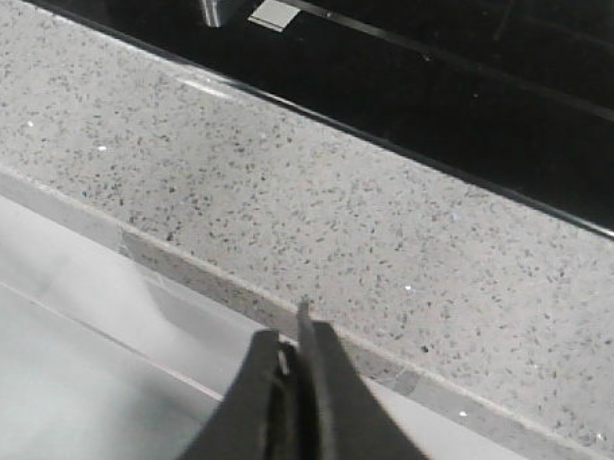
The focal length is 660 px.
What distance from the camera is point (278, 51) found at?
31.5cm

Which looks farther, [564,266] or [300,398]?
[564,266]

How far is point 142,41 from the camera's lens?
318 millimetres

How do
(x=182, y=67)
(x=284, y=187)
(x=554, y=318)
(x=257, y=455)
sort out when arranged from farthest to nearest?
(x=182, y=67) → (x=284, y=187) → (x=554, y=318) → (x=257, y=455)

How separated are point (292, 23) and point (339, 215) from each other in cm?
10.6

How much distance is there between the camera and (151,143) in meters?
0.295

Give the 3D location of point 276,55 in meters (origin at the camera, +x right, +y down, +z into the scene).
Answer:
(-0.014, -0.083, 0.313)

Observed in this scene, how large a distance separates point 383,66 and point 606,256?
0.416 feet

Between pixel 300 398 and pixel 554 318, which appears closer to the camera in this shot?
pixel 300 398

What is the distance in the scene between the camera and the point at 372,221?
0.280 m

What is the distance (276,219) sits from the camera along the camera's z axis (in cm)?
28.0

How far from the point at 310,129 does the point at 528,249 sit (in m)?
0.106

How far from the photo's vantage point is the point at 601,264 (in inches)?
10.69

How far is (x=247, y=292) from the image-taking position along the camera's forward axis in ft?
0.878

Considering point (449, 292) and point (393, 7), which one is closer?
point (449, 292)

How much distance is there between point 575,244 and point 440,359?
76 mm

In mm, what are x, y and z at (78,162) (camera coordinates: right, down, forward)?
(-101, -30, 290)

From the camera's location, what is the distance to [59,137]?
296 mm

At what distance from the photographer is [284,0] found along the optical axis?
32.9 cm

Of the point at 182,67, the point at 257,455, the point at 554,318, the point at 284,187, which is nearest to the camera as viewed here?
the point at 257,455

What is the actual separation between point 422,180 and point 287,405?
0.209 m

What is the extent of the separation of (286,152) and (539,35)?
13.6 centimetres

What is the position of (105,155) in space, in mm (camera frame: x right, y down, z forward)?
(-90, -33, 292)
